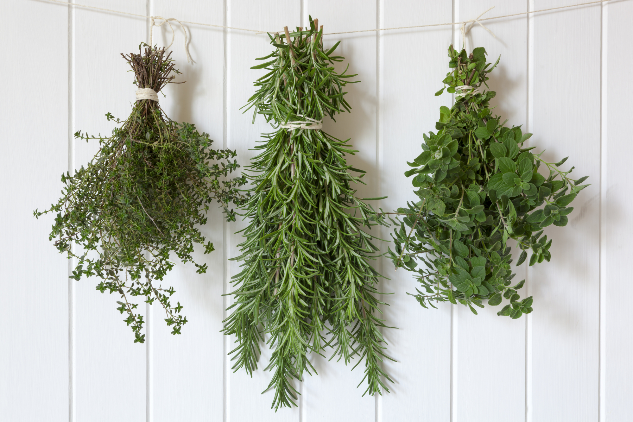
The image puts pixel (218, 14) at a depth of 43.2 cm.
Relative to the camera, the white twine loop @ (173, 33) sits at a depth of 42.9 cm.
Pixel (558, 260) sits 44.5 cm from the camera.
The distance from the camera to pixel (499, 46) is 43.7 cm.
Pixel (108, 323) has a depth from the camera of 42.6 cm.
